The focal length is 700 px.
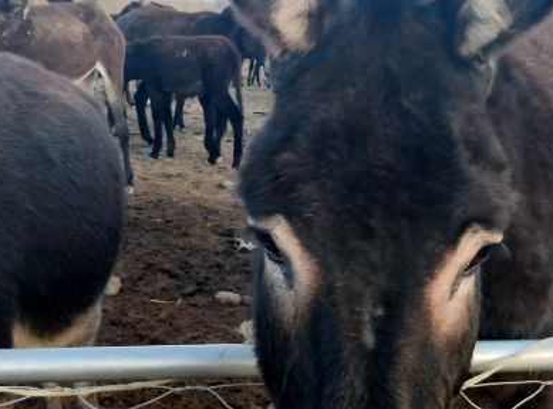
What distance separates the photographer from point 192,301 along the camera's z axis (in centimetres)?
644

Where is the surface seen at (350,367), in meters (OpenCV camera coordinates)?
(0.14, 0.32, 1.37)

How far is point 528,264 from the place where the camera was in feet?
7.23

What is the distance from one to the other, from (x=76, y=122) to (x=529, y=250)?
280cm

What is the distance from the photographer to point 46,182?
3482 mm

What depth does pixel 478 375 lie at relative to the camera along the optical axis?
1677 mm

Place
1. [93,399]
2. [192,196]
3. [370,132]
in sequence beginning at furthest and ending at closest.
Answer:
1. [192,196]
2. [93,399]
3. [370,132]

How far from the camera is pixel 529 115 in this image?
2.48 metres

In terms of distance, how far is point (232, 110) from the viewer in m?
13.3

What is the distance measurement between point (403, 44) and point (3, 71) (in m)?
3.22

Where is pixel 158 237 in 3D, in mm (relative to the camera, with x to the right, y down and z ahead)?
(-1375, 388, 8123)

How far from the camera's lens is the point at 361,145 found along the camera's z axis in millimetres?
1480

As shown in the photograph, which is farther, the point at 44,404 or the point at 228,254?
the point at 228,254

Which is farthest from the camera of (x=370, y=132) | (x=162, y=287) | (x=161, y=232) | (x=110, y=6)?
(x=110, y=6)

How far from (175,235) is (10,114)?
15.1 ft

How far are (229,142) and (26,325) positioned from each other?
11703 mm

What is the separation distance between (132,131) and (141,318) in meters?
11.1

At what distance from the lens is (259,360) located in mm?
1627

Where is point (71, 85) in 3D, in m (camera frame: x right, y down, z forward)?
(-1.42, -0.82, 4.83)

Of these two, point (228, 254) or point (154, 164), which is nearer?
point (228, 254)

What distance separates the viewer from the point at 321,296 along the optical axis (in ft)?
4.68

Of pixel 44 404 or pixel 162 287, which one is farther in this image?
pixel 162 287

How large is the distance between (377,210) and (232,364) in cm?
51
